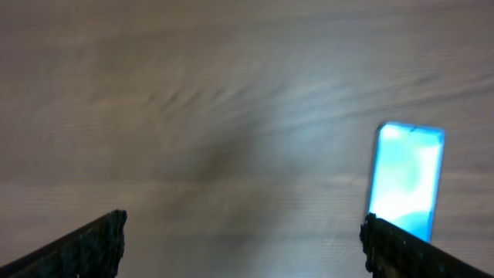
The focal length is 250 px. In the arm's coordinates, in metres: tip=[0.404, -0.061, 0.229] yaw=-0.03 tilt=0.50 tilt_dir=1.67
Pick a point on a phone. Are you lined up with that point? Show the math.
Phone: pixel (411, 144)
Where the gripper would land: (259, 173)
Error right in the image ≈ 0.185 m
Error up in the image ≈ 0.040 m
Image right, in the arm's axes = (cos(yaw), sin(yaw)) = (cos(-0.03), sin(-0.03)) = (1.000, -0.030)
Image up, in the arm's axes = (-sin(yaw), cos(yaw)) = (0.030, 1.000)
Move = error right × image right + error up × image up = 0.185 × (1.000, -0.030) + 0.040 × (0.030, 1.000) = (0.186, 0.034) m
New position = tip + move = (0.404, -0.061) + (0.186, 0.034) = (0.590, -0.027) m
Distance to move = √(0.186² + 0.034²) = 0.189 m
Lined up (within 0.02 m)? 0.189 ≥ 0.02, so no
